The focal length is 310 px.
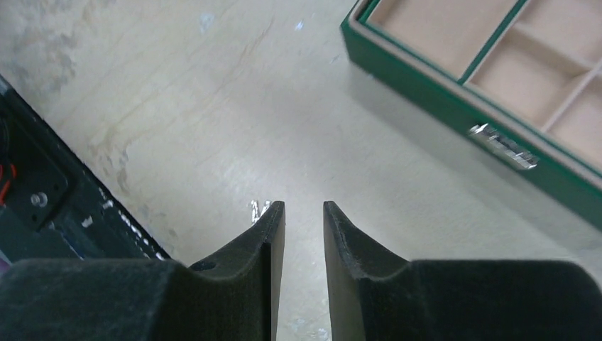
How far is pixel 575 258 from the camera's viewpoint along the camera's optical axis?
0.668 feet

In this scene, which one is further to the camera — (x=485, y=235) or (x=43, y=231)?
(x=43, y=231)

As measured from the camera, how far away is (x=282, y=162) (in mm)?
250

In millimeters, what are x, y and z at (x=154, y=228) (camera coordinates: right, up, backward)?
(-139, -48, -279)

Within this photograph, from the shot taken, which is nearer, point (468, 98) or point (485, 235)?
point (468, 98)

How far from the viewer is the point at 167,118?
10.79 inches

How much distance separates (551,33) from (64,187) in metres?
0.396

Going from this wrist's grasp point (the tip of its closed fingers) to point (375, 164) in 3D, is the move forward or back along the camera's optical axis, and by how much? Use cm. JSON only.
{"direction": "forward", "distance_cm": 8.3}

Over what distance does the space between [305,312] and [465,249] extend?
5.18 inches

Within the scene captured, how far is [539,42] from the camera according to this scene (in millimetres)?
160

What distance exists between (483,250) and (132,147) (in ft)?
0.998

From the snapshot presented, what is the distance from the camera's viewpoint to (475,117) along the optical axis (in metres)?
0.169

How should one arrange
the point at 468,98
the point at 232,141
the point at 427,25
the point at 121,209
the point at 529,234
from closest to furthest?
the point at 468,98, the point at 427,25, the point at 529,234, the point at 232,141, the point at 121,209

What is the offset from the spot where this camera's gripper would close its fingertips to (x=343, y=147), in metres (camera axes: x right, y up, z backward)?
(0.030, 0.037, -0.089)

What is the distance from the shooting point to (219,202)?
26.4 centimetres

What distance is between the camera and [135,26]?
0.280m

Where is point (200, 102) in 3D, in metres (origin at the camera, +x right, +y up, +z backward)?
(-0.092, 0.063, -0.266)

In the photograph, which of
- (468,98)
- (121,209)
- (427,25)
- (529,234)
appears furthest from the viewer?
(121,209)

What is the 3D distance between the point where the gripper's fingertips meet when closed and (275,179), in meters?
0.105

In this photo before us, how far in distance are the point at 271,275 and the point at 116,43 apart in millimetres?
295

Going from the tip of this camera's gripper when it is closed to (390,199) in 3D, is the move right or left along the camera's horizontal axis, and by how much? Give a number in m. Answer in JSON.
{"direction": "right", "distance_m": 0.064}

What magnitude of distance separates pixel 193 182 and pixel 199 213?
27mm

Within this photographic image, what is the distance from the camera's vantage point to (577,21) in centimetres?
16.4

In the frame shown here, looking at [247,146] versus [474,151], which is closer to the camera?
[474,151]

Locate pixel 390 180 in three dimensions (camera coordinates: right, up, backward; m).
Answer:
(0.063, -0.004, -0.231)

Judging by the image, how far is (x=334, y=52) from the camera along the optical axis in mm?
238
